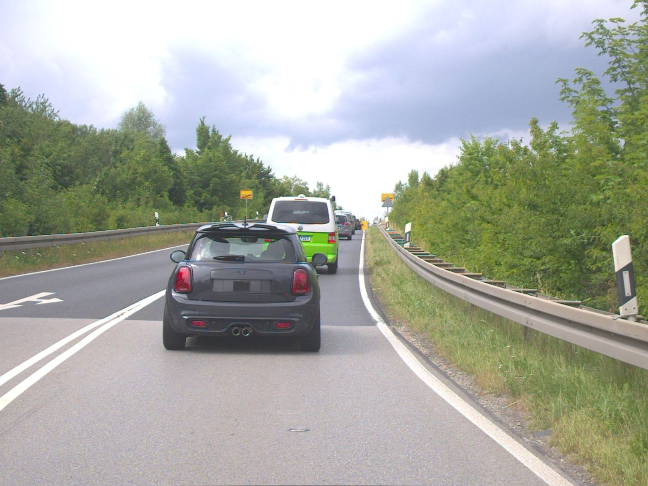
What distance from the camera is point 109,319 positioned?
18915 millimetres

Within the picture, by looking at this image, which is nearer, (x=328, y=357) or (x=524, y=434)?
(x=524, y=434)

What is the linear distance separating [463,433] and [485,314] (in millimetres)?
9304

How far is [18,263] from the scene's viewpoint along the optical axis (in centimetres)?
3141

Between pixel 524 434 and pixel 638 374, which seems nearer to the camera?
pixel 524 434

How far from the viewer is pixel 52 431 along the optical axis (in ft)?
31.8

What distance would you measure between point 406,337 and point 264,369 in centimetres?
417

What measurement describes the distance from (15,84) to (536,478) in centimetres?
3082

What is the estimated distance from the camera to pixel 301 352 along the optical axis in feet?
49.6

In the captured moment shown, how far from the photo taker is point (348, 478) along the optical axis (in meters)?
8.07

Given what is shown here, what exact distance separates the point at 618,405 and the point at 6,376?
5.90 meters

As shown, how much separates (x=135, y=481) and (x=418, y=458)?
1.92 metres

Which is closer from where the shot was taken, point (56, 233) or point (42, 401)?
point (42, 401)

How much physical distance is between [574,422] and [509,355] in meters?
4.25

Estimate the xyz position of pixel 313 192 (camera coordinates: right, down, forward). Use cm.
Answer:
(-26, -126, 3471)

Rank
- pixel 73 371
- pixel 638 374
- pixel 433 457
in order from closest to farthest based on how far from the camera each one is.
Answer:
pixel 433 457
pixel 638 374
pixel 73 371

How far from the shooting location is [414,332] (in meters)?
18.5

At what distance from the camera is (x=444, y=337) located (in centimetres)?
1693

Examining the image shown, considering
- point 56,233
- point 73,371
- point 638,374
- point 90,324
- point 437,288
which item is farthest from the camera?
point 56,233

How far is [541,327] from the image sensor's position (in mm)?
13062

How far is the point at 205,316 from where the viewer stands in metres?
14.5

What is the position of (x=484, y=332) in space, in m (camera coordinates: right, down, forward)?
(1.86, 1.03, 16.14)

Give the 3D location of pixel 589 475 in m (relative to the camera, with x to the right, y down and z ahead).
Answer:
(1.56, 1.35, 8.17)
